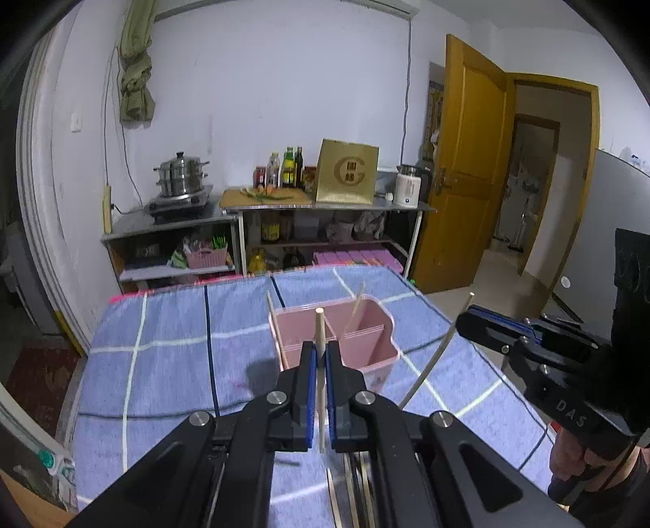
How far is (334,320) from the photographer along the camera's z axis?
345 mm

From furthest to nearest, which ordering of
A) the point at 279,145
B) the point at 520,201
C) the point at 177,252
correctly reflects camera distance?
1. the point at 520,201
2. the point at 279,145
3. the point at 177,252

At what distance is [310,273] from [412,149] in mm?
1522

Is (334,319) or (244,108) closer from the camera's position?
(334,319)

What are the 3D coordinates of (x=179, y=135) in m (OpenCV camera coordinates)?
(-0.865, -0.901, 1.126)

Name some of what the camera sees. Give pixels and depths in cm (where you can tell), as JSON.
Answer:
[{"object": "upright chopstick", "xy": [319, 325]}, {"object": "yellow door", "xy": [459, 163], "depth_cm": 131.2}, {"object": "pink divided caddy", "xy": [380, 358]}, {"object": "table", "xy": [163, 366], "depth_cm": 35.6}]

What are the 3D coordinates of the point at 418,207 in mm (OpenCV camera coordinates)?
(556, -445, 1320)

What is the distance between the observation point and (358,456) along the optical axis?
0.894 feet

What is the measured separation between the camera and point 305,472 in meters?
0.250

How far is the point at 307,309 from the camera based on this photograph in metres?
0.322

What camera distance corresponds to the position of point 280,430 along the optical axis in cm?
6.9

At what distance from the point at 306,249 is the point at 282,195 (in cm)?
49.5

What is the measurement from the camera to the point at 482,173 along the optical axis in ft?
4.635

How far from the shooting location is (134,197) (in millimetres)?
1174

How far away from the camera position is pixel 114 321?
1.357 ft

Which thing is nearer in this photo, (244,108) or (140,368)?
(140,368)

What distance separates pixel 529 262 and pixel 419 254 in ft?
6.723

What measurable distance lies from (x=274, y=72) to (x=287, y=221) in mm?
997
